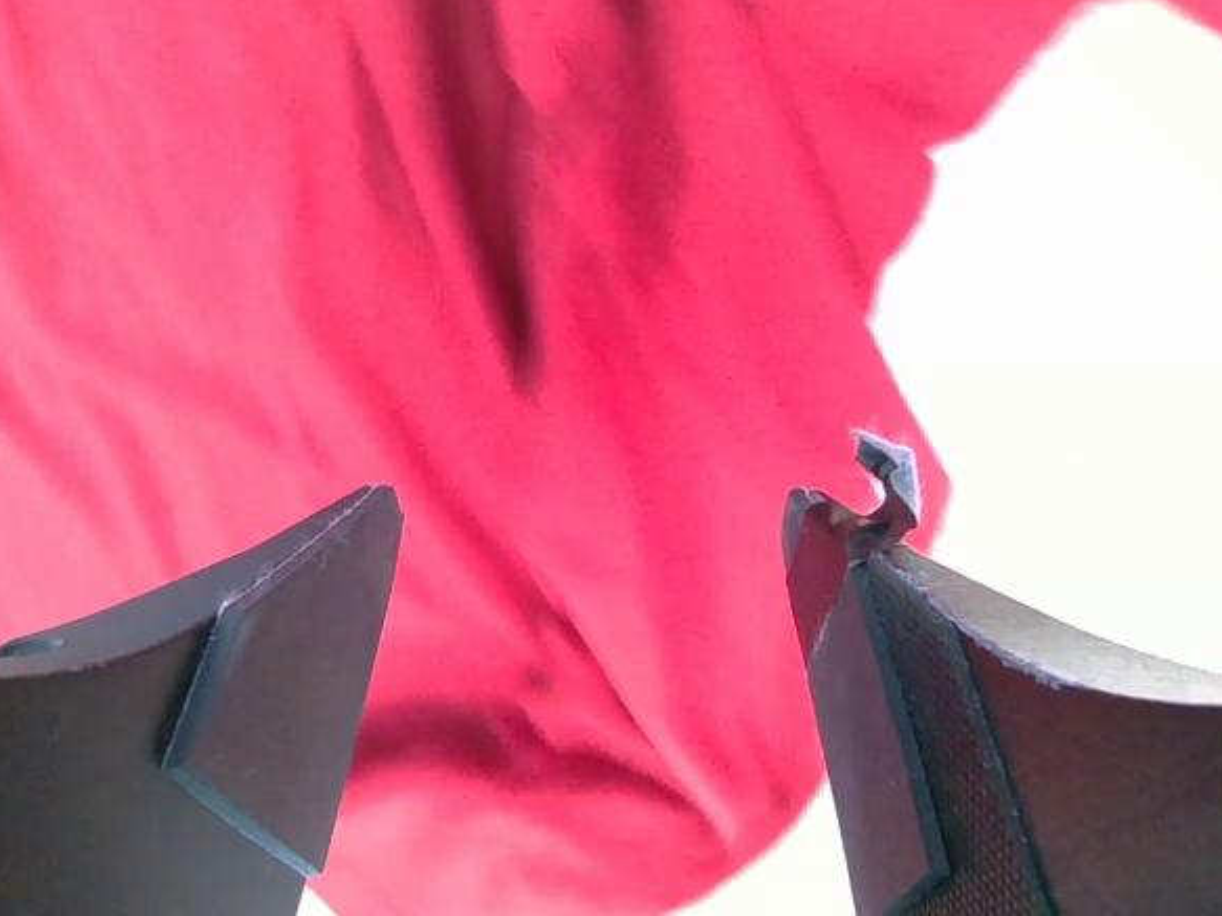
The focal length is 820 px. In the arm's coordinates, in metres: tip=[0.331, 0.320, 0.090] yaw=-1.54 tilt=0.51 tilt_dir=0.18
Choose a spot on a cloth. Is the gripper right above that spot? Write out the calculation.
Cloth: pixel (502, 214)
Where the gripper would land: (612, 386)
Gap right in the image ≈ -0.027 m
Gap up in the image ≈ 0.043 m
Image right, in the arm's axes = (cos(yaw), sin(yaw)) = (cos(-1.54), sin(-1.54)) = (0.031, -1.000)
Image up, in the arm's axes = (-sin(yaw), cos(yaw)) = (1.000, 0.031)
Move = gap right × image right + gap up × image up = -0.027 × (0.031, -1.000) + 0.043 × (1.000, 0.031) = (0.042, 0.028) m
New position = tip + move = (0.331, 0.320) + (0.042, 0.028) = (0.373, 0.348) m
Distance to move = √(0.042² + 0.028²) = 0.050 m
Lined up (within 0.02 m)? 0.050 ≥ 0.02, so no
